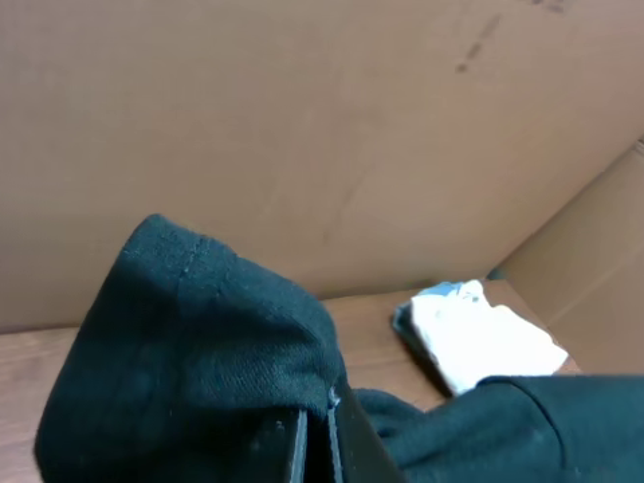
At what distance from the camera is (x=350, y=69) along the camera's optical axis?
0.49 metres

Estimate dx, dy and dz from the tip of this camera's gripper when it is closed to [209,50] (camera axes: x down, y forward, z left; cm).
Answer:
(-21.6, 31.9, 10.5)

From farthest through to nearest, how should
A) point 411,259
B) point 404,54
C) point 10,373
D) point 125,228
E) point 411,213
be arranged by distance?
1. point 411,259
2. point 411,213
3. point 10,373
4. point 125,228
5. point 404,54

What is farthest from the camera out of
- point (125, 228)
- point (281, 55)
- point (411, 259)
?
point (411, 259)

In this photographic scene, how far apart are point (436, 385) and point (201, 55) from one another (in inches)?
28.66

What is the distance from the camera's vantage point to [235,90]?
457 mm

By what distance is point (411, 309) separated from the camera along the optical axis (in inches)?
34.97

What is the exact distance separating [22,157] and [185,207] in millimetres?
187

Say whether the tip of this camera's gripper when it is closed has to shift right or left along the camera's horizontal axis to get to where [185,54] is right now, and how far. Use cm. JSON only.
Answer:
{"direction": "left", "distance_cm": 12.7}

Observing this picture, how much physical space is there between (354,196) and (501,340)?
0.46 m

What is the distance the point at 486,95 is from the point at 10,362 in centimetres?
77.7

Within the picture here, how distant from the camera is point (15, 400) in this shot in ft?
1.91

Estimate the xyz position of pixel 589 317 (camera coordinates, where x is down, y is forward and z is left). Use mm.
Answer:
(181, 1035, -639)

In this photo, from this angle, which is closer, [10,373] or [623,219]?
[10,373]

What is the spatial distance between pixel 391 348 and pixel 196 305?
0.84m

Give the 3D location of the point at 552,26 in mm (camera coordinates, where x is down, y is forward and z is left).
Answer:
(-277, 558, -296)

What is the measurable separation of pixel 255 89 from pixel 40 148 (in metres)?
0.23

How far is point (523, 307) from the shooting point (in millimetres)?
1154

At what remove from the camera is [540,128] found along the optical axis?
734 mm

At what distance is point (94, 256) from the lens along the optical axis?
0.58 m

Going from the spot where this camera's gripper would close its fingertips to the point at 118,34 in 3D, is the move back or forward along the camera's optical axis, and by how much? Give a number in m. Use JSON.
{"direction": "forward", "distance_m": 0.280}

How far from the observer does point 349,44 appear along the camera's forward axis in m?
0.47

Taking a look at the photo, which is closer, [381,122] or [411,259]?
[381,122]

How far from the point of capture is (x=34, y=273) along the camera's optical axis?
0.57 meters

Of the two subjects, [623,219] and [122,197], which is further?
[623,219]

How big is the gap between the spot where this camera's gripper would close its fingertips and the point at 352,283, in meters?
0.84

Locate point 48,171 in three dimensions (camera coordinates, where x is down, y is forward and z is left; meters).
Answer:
(-0.075, 0.457, 0.289)
